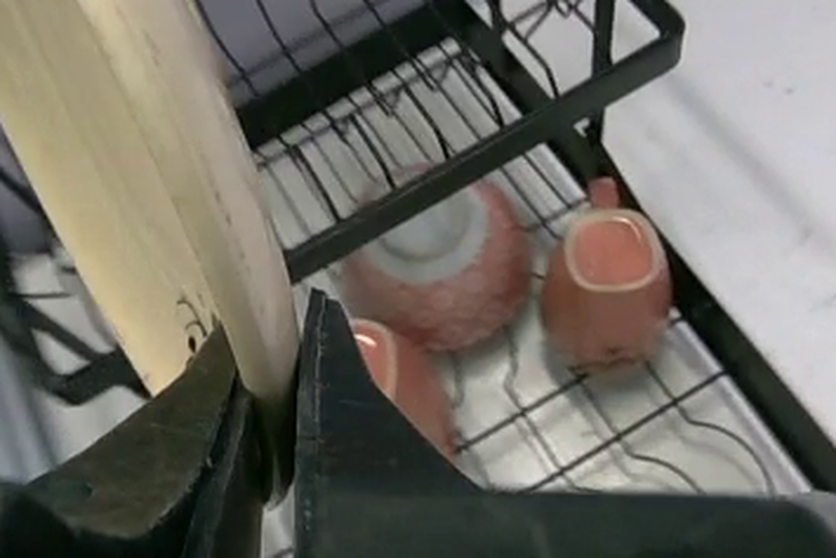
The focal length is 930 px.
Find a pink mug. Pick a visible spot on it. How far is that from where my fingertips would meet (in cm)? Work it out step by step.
Where the fingertips would meet: pixel (286, 320), depth ≈ 14.9 cm
Pink mug: pixel (608, 290), depth ≈ 43.1 cm
Forward = object depth − fingertip depth = 43.1 − 14.9 = 28.2 cm
Right of the fingertips ≈ 14.0 cm
Down from the fingertips ≈ 2.2 cm
Straight-line distance = √(forward² + right² + down²) = √(28.2² + 14.0² + 2.2²) = 31.6 cm
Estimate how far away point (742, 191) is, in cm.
55.7
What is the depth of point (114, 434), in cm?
9.0
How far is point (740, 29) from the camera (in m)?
0.609
